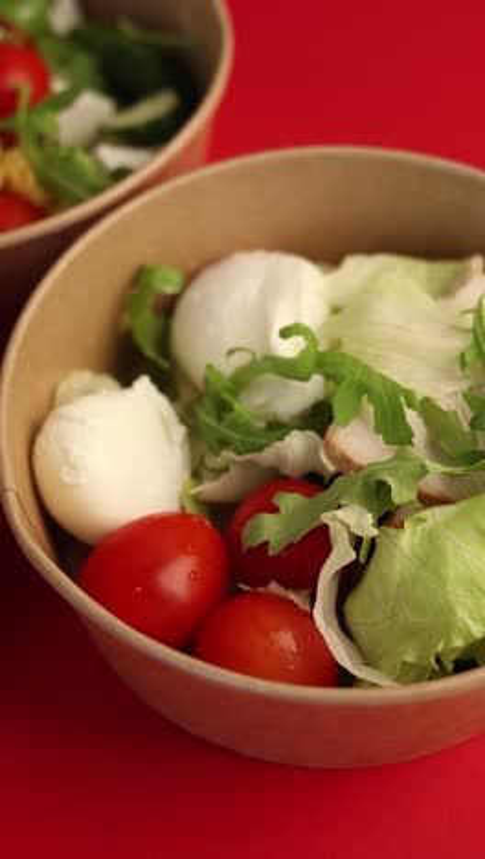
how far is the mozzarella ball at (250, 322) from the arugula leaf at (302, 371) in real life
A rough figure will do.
3 centimeters.
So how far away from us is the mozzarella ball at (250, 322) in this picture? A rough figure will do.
48 centimeters.
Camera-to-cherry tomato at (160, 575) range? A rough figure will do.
43 centimeters.
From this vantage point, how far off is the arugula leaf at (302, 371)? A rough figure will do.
46 centimeters.
